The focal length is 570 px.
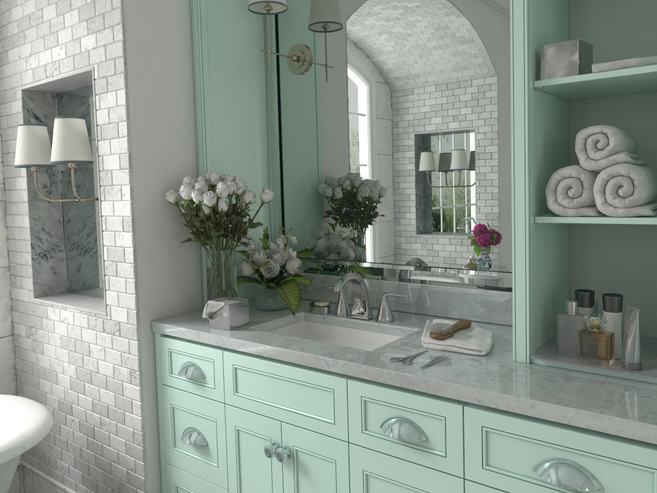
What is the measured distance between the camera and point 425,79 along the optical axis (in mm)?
2394

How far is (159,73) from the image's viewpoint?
2.50m

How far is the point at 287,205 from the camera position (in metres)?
2.92

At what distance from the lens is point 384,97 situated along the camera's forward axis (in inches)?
99.4

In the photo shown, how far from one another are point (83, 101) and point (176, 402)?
1.60 metres

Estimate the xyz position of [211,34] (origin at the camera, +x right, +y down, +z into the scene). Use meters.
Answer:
(-0.55, -0.88, 2.65)

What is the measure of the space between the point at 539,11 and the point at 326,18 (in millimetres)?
1168

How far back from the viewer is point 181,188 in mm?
2373

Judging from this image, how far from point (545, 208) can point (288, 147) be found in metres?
1.42

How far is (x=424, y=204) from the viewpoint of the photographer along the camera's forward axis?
96.0 inches

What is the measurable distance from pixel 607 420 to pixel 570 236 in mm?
864

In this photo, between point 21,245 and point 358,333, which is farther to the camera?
point 21,245

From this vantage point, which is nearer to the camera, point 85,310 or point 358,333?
point 358,333

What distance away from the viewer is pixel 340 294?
2.50 m

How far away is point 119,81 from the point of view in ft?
7.85

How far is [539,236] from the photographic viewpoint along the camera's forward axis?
5.97 ft

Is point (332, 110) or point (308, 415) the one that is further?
point (332, 110)

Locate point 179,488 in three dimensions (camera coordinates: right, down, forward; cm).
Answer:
(-64, 115, 246)

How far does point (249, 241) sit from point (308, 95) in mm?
778

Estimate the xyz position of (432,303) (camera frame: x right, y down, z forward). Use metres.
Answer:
(0.44, 0.34, 2.43)

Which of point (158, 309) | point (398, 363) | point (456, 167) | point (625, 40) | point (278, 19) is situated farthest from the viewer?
point (278, 19)

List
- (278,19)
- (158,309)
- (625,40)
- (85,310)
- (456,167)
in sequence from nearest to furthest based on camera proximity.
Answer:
(625,40), (456,167), (158,309), (85,310), (278,19)

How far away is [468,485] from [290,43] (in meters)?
2.13
